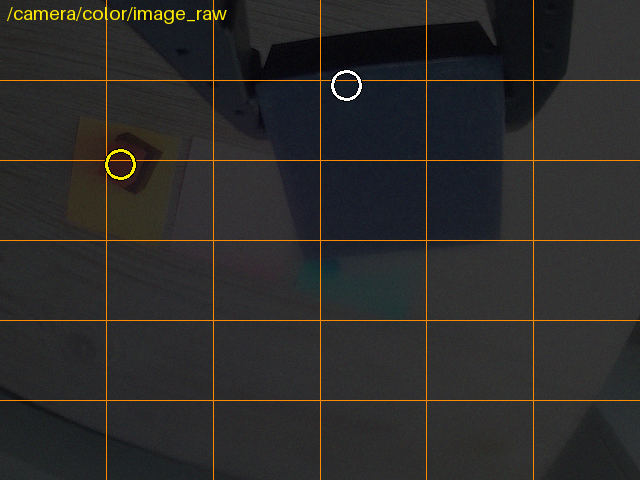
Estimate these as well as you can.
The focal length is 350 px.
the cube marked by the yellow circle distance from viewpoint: 36 centimeters
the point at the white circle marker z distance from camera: 10 centimeters
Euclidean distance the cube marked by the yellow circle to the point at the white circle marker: 34 centimeters
